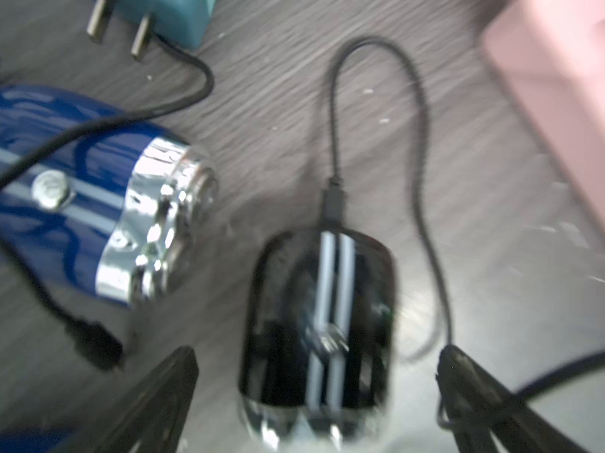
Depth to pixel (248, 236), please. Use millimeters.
110 mm
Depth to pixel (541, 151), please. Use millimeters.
122 mm
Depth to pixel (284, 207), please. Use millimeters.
111 mm
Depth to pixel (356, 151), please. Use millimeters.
113 mm
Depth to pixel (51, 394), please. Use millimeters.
106 mm
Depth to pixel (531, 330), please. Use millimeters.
126 mm
